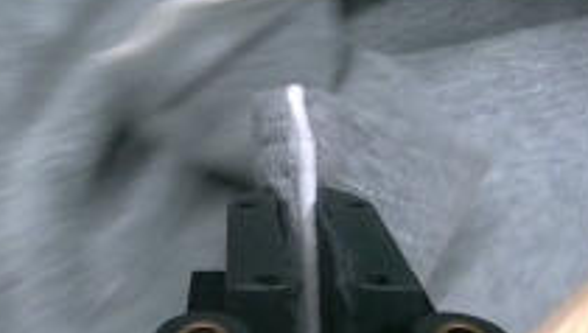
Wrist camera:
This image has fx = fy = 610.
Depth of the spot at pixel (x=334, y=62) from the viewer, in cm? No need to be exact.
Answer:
About 18cm
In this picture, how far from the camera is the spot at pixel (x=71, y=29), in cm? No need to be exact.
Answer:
About 17cm
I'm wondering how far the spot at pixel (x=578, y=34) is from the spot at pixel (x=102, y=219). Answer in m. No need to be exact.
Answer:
About 0.15m
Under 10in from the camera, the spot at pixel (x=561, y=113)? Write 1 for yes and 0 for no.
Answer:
1
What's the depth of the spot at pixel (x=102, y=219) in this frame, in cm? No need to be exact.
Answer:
About 14cm
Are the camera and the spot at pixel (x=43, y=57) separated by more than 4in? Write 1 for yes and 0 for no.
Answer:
1
